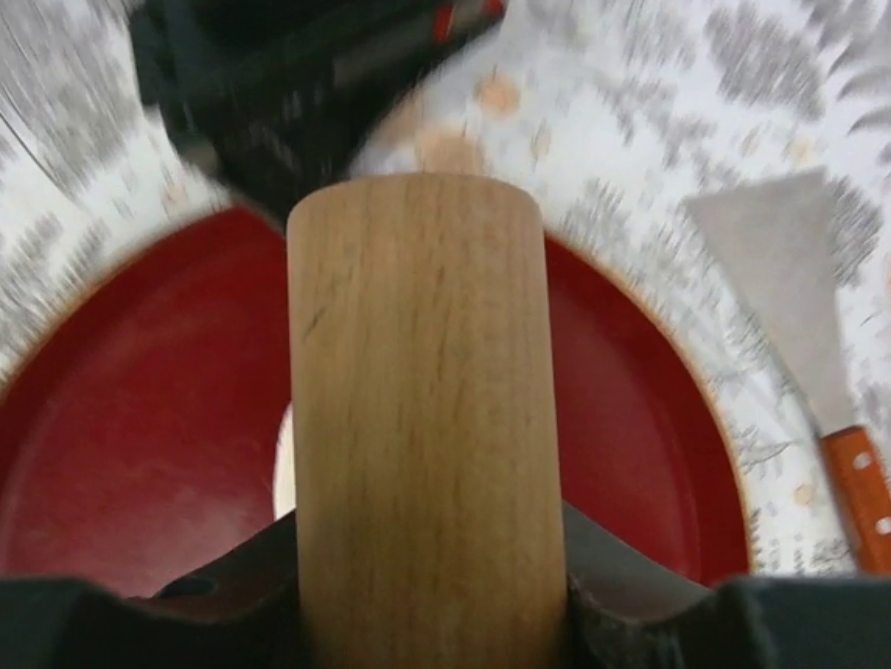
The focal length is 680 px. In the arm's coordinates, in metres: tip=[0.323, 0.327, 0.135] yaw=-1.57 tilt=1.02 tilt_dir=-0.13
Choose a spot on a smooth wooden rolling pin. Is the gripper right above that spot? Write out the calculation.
Smooth wooden rolling pin: at (420, 325)
Going straight down, the gripper lands at: (435, 463)
Offset right in the image ≈ -0.016 m
Offset up in the image ≈ 0.015 m
Image right, in the arm's axes = (cos(yaw), sin(yaw)) = (cos(-1.57), sin(-1.57)) = (0.001, -1.000)
Image up, in the arm's axes = (-sin(yaw), cos(yaw)) = (1.000, 0.001)
Move = offset right × image right + offset up × image up = -0.016 × (0.001, -1.000) + 0.015 × (1.000, 0.001) = (0.015, 0.016) m
Target = tip + move = (0.323, 0.327) + (0.015, 0.016) = (0.338, 0.343) m
Length of the move = √(0.015² + 0.016²) = 0.022 m
Lined up (within 0.02 m)? 0.022 ≥ 0.02, so no
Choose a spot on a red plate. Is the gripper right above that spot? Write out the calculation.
Red plate: at (114, 486)
Going straight down, the gripper lands at: (435, 463)
Offset right in the image ≈ -0.098 m
Offset up in the image ≈ -0.008 m
Image right, in the arm's axes = (cos(yaw), sin(yaw)) = (cos(-1.57), sin(-1.57)) = (0.001, -1.000)
Image up, in the arm's axes = (-sin(yaw), cos(yaw)) = (1.000, 0.001)
Move = offset right × image right + offset up × image up = -0.098 × (0.001, -1.000) + (-0.008) × (1.000, 0.001) = (-0.008, 0.098) m
Target = tip + move = (0.323, 0.327) + (-0.008, 0.098) = (0.315, 0.425) m
Length of the move = √((-0.008)² + 0.098²) = 0.098 m
Lined up (within 0.02 m)? 0.098 ≥ 0.02, so no
